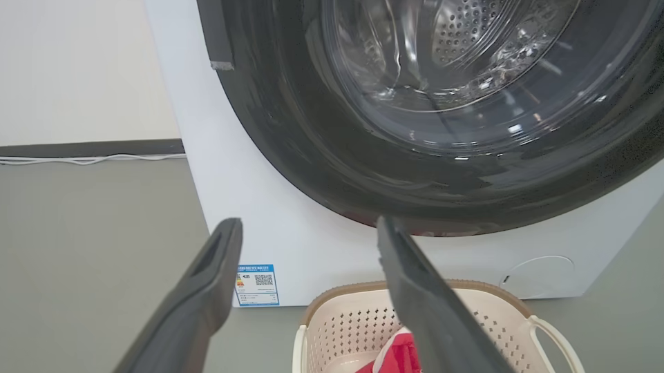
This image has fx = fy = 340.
Please tell me the depth of the spot at pixel <524, 74> as seen from the camera. Report lengths in centimeters.

roughly 39.4 cm

Check whether the distance from the camera to the spot at pixel <138, 201> exceeds 40 cm.

yep

Looking at this photo, what's the depth of the spot at pixel <129, 126>, in centimeters?

roughly 107.5 cm

does the spot at pixel <595, 10> sit further than 27 cm away from the lens

yep

